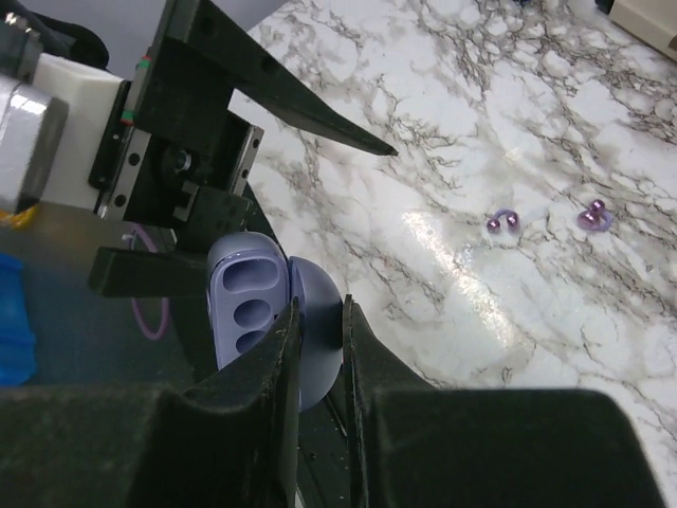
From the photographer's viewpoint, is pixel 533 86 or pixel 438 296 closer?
pixel 438 296

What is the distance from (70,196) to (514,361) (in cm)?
34.4

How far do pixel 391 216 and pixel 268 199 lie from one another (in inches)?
6.38

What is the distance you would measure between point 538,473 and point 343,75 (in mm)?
581

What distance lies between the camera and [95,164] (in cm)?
17.9

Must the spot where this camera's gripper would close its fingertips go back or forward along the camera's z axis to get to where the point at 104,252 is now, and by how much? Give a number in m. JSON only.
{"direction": "forward", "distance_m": 0.029}

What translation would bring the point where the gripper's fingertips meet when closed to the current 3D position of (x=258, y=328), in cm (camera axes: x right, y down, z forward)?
(-2.4, 0.6, 0.0)

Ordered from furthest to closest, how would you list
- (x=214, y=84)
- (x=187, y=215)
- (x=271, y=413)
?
(x=187, y=215)
(x=214, y=84)
(x=271, y=413)

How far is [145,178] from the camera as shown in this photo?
0.20 metres

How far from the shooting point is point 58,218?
63.2cm

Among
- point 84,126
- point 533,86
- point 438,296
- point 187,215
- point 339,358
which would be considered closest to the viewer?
point 339,358

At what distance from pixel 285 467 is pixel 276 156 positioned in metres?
0.49

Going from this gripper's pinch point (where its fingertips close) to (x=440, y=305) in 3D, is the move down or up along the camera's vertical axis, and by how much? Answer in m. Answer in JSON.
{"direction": "down", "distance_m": 0.027}

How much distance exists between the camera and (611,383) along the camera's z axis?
0.33 meters

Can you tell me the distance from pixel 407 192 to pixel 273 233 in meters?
0.16

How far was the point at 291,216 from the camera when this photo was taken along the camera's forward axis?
49.6 centimetres

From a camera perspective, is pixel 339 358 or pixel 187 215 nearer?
pixel 339 358

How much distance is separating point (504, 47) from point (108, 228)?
571 mm

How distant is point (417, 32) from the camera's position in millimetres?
535

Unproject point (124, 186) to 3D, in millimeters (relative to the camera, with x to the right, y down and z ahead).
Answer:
(-99, -32, 188)

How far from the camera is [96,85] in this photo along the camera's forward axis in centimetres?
16.7

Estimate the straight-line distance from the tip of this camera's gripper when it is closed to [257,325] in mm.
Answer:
25

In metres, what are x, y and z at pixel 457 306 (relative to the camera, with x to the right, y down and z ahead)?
(0.110, 0.047, 0.393)

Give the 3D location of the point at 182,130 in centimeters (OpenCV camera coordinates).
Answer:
(-7.6, -6.0, 19.7)

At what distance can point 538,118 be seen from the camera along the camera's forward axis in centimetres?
43.5

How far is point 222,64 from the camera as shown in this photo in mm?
184

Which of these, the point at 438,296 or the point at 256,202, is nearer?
the point at 438,296
